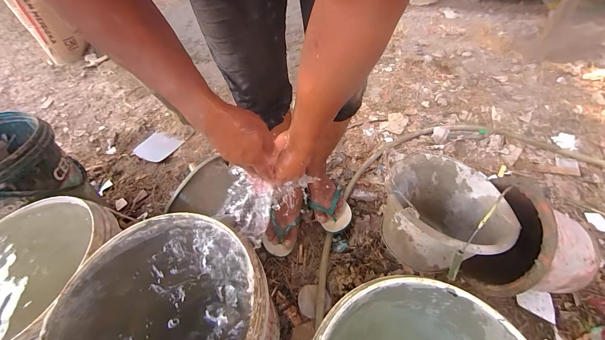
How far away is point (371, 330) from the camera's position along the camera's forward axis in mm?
589

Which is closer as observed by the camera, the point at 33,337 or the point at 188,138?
the point at 33,337

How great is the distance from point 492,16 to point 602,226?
1244 mm

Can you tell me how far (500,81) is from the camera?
3.948ft

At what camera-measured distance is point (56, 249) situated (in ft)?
2.028

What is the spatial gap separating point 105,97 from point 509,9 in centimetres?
220.5

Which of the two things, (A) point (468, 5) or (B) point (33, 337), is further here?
(A) point (468, 5)

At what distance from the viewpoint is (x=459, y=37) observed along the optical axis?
141.9 cm

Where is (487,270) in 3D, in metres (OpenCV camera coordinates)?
(0.516, 0.280, 0.756)

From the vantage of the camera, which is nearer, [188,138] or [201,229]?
[201,229]

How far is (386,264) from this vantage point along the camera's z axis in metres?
0.756

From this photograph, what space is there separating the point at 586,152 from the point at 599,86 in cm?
39.6

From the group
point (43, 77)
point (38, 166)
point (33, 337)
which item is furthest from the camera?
point (43, 77)

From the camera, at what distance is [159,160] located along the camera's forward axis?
1079 mm

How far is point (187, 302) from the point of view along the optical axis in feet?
1.430

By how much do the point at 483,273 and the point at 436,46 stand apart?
1124mm

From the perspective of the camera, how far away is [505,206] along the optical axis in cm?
65.3

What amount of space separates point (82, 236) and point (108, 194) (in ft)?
1.207

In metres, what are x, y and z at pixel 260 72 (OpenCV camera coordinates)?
(-0.083, -0.191, 0.533)

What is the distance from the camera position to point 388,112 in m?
1.170

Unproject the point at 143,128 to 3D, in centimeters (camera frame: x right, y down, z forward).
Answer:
(-70.2, -18.2, 119.8)

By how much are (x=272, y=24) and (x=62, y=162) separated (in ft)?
2.235

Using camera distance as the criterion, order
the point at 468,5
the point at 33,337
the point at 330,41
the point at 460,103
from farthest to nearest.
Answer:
the point at 468,5 → the point at 460,103 → the point at 33,337 → the point at 330,41
